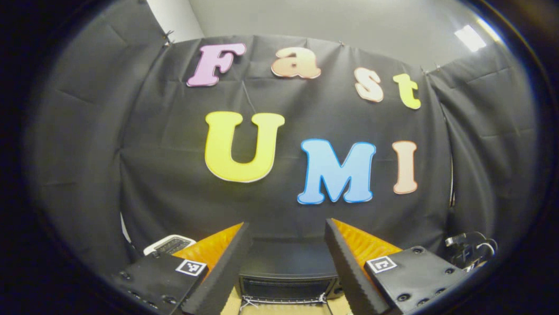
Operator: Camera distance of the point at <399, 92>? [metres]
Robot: Its depth is about 0.769 metres.
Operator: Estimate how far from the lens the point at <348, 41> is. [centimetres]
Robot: Its depth is about 163.4 centimetres.
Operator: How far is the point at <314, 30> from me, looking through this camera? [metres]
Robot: Estimated at 1.585 metres.
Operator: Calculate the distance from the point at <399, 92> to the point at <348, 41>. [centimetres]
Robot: They're about 159.6 centimetres apart.
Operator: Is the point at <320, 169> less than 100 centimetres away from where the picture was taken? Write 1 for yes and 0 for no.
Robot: 1
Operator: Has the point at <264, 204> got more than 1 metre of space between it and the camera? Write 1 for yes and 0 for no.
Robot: 0
